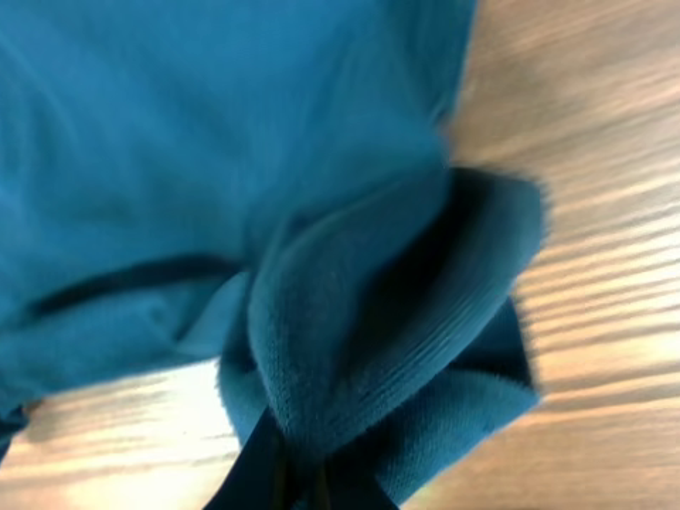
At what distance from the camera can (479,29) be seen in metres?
0.184

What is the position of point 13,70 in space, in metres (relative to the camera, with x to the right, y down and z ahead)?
(-0.174, -0.099, 0.231)

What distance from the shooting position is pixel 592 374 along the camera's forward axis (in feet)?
0.752

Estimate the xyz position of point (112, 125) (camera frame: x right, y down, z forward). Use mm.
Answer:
(-118, -67, 229)

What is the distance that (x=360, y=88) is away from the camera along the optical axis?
0.657 feet

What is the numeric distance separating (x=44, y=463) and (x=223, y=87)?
358 millimetres

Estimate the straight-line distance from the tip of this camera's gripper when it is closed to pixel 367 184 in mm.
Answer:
136

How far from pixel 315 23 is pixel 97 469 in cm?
36.4

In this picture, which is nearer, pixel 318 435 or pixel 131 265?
pixel 318 435

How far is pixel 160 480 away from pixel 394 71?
1.081 ft

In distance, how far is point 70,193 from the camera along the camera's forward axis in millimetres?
252

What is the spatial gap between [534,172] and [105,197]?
0.719 ft

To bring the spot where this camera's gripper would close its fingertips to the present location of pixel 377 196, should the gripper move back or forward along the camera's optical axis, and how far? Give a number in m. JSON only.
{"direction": "forward", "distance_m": 0.099}

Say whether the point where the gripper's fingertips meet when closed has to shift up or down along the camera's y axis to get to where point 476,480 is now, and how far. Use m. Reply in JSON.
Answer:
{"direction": "down", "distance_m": 0.096}

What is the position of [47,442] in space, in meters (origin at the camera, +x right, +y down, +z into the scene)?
(-0.239, 0.153, 0.357)

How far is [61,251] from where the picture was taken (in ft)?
0.881

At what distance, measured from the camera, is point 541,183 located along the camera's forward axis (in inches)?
7.92

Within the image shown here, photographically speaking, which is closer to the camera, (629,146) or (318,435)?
(318,435)

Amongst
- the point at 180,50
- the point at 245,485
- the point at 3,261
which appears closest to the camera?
the point at 245,485

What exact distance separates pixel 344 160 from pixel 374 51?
0.156 feet

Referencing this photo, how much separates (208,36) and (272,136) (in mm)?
53

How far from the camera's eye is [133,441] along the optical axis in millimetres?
329

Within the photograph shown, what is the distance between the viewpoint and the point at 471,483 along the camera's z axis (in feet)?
0.892

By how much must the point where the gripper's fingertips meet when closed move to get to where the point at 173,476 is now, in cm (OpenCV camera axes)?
(-11.8, 13.1, 23.9)

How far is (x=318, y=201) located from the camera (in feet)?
0.721

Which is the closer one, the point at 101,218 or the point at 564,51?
the point at 564,51

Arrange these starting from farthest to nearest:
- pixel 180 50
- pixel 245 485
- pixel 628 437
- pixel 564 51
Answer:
pixel 628 437
pixel 180 50
pixel 564 51
pixel 245 485
